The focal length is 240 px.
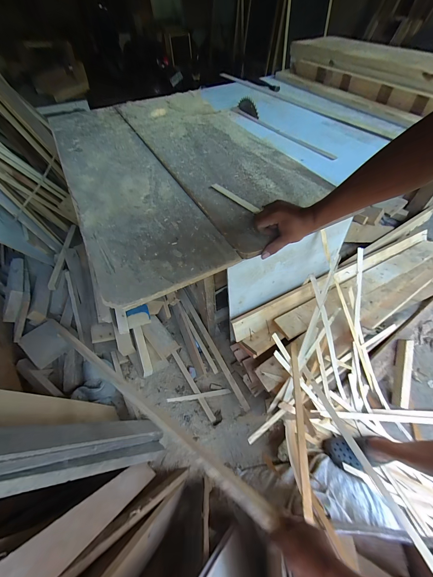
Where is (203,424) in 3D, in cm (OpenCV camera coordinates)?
(-5.6, 58.0, 100.9)

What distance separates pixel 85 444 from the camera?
1.922 ft

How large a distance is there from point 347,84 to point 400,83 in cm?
20.4

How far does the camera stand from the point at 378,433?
3.151 ft

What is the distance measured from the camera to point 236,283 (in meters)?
0.827

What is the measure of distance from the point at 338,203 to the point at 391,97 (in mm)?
885

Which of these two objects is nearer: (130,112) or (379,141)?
(379,141)

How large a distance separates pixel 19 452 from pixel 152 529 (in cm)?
42.6

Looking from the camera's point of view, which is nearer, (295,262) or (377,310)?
(295,262)

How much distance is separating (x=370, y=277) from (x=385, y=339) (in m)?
0.296

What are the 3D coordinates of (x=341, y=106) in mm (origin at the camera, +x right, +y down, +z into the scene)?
(497, -721, 941)

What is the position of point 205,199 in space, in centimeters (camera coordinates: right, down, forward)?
(-2.8, -21.4, 57.1)

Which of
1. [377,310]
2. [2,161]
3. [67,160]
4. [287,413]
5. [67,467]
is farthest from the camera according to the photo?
[2,161]

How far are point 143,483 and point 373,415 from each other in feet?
2.987

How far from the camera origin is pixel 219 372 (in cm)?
110.3

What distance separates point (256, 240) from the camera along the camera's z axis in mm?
486

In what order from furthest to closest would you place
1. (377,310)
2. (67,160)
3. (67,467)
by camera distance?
(377,310) > (67,160) > (67,467)

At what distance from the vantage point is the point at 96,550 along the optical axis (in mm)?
513

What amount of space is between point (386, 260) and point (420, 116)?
60.9cm

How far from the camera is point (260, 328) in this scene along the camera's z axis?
3.190ft

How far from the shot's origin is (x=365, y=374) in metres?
1.032

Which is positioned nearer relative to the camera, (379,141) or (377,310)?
(379,141)

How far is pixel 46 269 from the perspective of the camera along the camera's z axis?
1.515 metres
